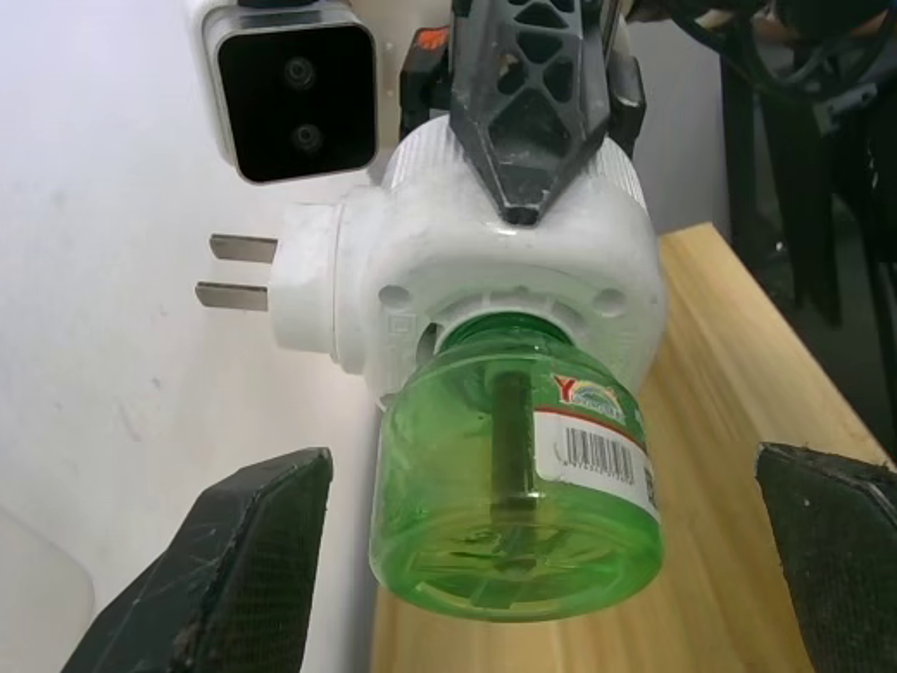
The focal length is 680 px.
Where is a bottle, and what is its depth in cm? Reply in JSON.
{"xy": [516, 504], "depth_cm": 9.1}
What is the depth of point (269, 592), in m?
0.075
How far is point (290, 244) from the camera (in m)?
0.125
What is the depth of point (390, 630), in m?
0.378
